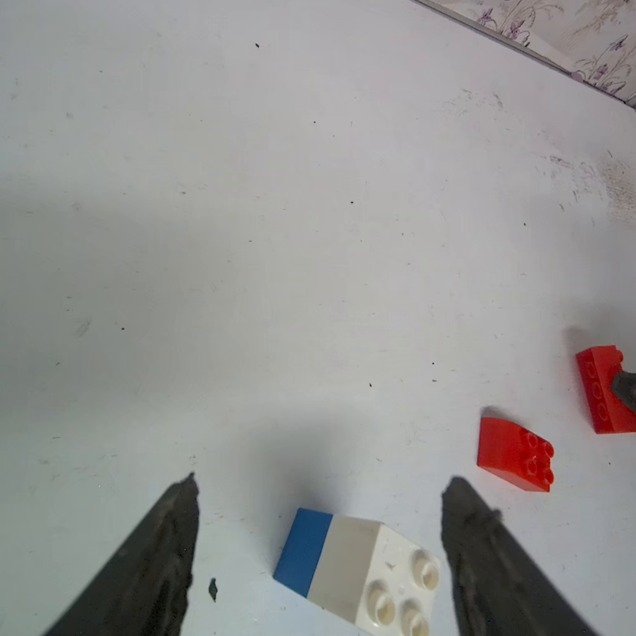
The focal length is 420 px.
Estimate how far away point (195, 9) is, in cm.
31.5
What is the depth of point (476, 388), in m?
0.31
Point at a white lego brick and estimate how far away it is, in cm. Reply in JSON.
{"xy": [377, 579], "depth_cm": 15.7}
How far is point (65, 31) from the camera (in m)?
0.26
